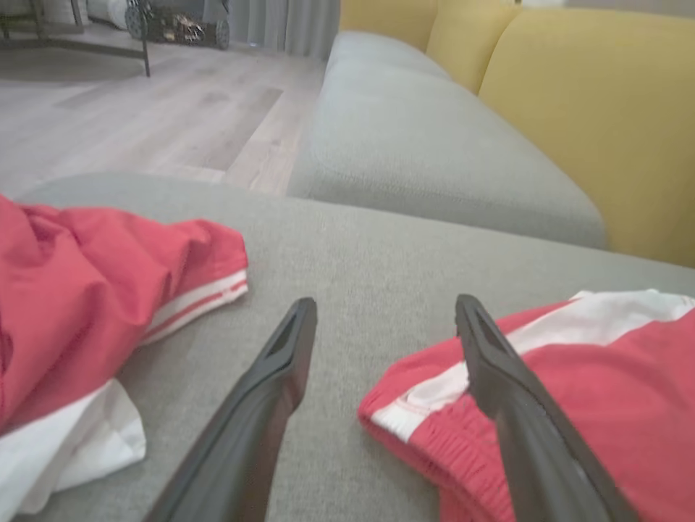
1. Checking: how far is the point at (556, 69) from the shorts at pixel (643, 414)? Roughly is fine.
41 inches
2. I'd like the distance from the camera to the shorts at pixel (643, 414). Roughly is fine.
6 inches
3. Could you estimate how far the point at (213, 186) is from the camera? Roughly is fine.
14 inches
